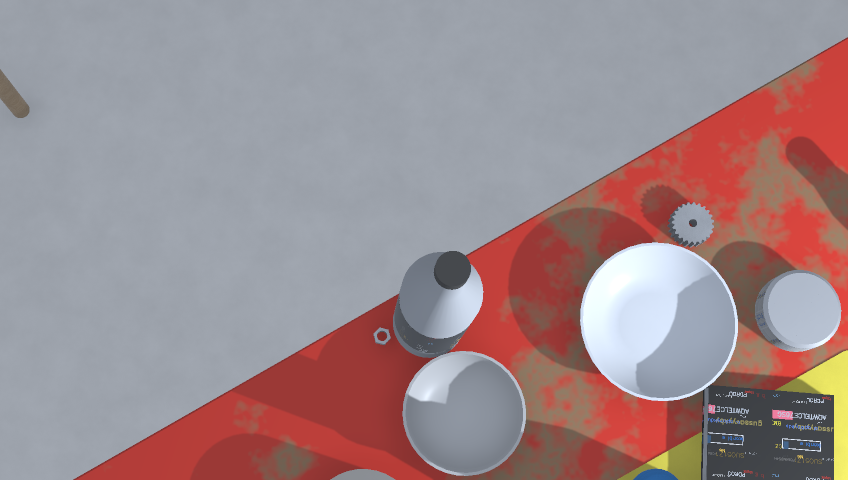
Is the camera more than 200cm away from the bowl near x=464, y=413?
Nope.
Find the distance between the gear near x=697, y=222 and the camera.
135cm.
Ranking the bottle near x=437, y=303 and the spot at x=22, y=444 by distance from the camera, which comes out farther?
The spot at x=22, y=444.
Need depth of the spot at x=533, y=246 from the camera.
135cm.
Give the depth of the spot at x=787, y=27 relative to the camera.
214cm.
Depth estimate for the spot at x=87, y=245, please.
198cm.
